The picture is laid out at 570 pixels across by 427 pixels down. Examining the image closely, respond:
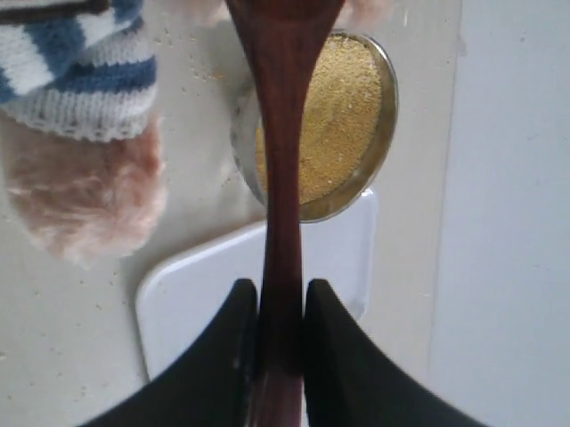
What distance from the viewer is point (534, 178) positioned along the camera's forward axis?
46.2cm

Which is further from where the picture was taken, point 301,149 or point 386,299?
point 386,299

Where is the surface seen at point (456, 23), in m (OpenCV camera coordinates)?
(0.179, -0.178, 0.458)

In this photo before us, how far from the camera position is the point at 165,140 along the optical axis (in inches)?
11.92

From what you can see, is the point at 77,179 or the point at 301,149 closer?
the point at 77,179

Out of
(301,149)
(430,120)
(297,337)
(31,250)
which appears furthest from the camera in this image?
(430,120)

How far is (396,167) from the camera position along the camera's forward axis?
482mm

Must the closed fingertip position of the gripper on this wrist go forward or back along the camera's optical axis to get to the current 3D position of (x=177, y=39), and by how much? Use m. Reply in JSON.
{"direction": "forward", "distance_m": 0.165}

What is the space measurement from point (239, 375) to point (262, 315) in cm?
2.9

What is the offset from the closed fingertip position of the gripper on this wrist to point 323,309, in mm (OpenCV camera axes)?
(10, -6, -22)

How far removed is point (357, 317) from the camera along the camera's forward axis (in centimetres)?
52.9

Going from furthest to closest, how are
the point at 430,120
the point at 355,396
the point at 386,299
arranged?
the point at 386,299 → the point at 430,120 → the point at 355,396

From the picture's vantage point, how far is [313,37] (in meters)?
0.108

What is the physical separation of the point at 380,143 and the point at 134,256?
0.684ft

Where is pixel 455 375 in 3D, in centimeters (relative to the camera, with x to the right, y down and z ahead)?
(26.4, 27.7, 67.8)

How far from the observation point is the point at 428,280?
62.4cm

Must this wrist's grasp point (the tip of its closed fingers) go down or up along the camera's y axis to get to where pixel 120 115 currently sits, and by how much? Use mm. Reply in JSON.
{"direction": "up", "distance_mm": 55}

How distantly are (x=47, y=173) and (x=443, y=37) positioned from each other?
430 millimetres

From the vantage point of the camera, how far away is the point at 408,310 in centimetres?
61.8

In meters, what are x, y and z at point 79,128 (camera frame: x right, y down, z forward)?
(-0.058, -0.019, 0.126)

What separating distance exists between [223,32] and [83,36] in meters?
0.212

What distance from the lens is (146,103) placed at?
5.27 inches

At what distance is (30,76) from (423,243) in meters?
0.537

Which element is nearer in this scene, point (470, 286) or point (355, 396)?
point (355, 396)

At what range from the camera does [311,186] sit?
0.346 m

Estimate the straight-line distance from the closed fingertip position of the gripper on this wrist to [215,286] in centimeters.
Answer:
26.5

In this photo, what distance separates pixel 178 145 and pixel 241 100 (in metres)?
0.059
